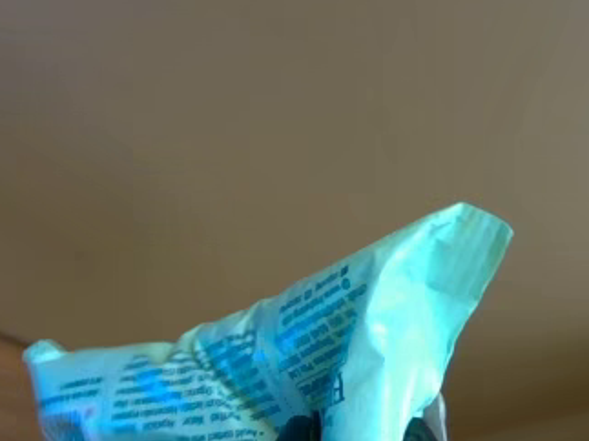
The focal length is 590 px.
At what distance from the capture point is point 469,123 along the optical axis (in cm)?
25.0

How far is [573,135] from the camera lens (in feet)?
0.853

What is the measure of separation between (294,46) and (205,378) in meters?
0.139

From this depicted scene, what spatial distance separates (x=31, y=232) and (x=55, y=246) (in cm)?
1.5

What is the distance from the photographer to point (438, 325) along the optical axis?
93 mm

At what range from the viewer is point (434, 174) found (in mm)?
278

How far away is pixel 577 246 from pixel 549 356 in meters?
0.210

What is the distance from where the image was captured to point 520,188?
0.292 m

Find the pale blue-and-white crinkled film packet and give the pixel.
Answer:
[241, 383]

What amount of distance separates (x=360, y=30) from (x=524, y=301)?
0.909 feet

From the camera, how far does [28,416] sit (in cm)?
38.3

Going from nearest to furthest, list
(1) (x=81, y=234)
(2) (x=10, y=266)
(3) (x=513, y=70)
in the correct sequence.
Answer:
(3) (x=513, y=70)
(1) (x=81, y=234)
(2) (x=10, y=266)

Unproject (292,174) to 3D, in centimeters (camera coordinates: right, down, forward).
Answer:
(0.0, -2.1, 27.2)

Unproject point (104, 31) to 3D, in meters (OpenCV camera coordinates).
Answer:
(-0.062, -0.062, 0.204)

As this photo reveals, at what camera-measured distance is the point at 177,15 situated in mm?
201

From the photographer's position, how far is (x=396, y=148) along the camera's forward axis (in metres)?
0.261

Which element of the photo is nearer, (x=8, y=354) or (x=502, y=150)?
(x=502, y=150)

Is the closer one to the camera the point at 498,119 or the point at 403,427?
the point at 403,427
